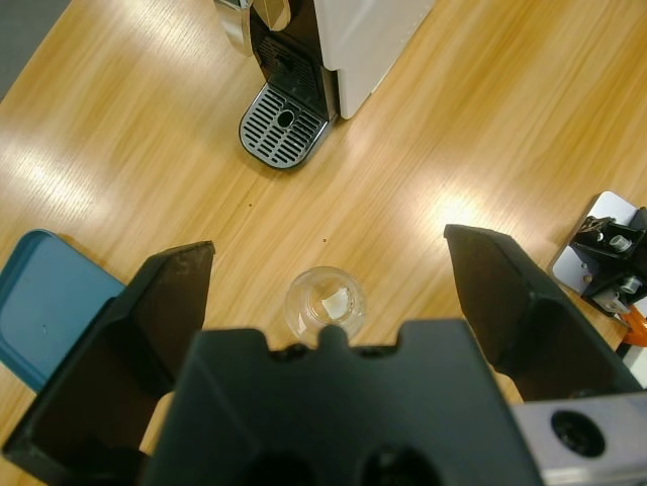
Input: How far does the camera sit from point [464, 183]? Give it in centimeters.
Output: about 33.3cm
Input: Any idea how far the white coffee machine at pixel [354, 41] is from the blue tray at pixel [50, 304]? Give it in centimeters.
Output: about 44.9cm
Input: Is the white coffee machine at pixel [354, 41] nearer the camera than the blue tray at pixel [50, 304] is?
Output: yes
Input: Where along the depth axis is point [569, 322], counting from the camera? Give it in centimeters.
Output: about 6.7cm
